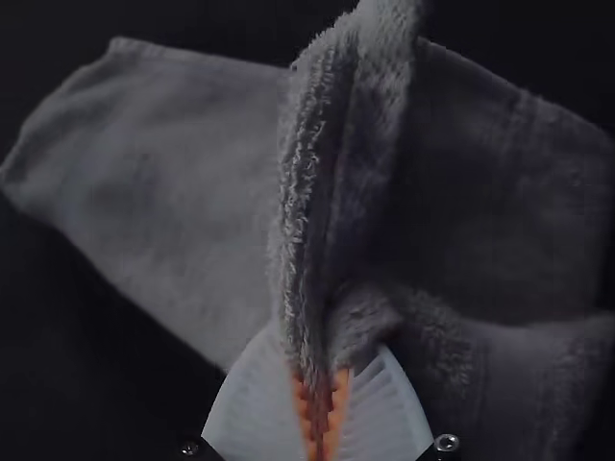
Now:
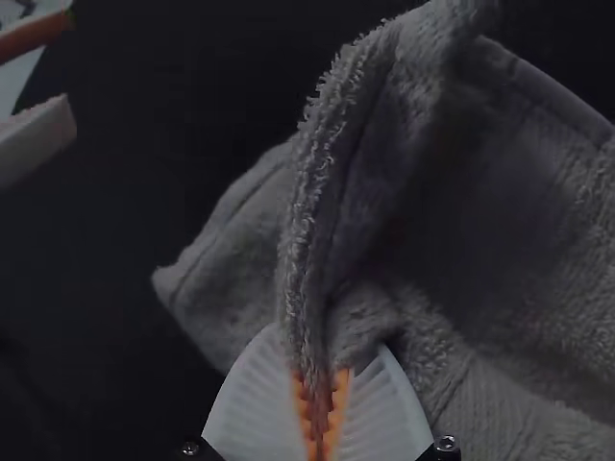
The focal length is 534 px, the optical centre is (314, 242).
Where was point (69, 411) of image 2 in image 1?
out of view
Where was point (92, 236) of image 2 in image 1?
out of view
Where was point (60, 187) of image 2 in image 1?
out of view
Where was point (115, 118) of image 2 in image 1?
out of view
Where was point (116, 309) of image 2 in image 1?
out of view
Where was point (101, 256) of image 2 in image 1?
out of view
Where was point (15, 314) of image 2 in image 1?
out of view
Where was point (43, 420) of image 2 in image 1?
out of view
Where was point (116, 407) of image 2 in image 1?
out of view
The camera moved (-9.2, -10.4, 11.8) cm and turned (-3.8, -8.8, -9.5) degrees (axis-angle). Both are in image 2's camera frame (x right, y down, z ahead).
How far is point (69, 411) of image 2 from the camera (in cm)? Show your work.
In image 1: out of view, so can't triangulate
Depth ≈ 25.7 cm
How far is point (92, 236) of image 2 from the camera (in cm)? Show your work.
In image 1: out of view, so can't triangulate
Depth ≈ 28.0 cm
